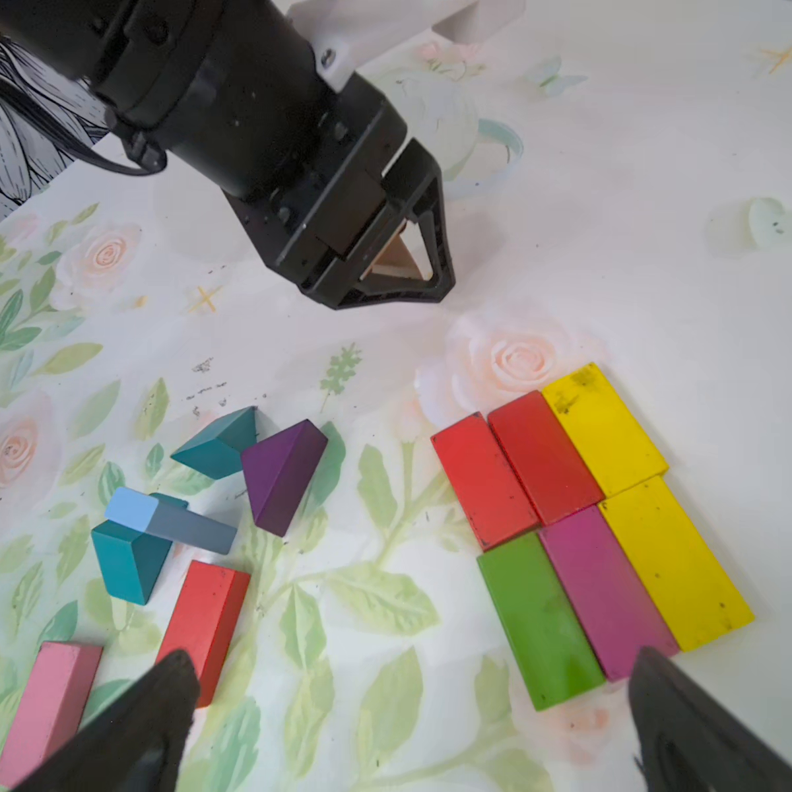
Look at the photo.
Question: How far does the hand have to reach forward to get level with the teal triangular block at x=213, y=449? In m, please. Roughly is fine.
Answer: Around 0.15 metres to go.

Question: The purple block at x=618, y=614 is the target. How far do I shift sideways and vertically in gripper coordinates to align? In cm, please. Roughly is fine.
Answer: To center the purple block at x=618, y=614 on the tool axis, the gripper moves 8 centimetres right and 6 centimetres down.

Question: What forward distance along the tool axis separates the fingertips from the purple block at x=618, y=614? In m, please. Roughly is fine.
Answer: About 0.07 metres.

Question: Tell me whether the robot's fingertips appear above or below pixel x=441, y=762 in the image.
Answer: The robot's fingertips appear above pixel x=441, y=762 in the image.

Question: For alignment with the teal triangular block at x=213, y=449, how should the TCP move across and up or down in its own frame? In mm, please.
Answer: The gripper should go 110 millimetres left and 37 millimetres down.

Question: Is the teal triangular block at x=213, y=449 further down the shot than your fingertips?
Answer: No.

